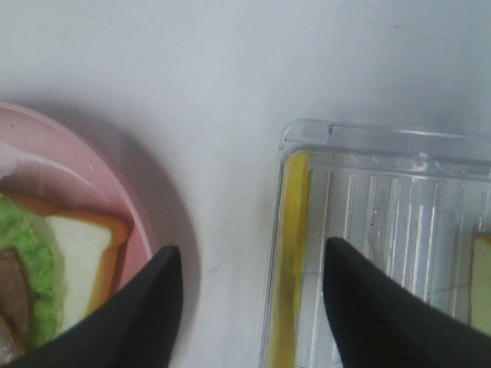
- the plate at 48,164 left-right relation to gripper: left
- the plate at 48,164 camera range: 21.1 centimeters
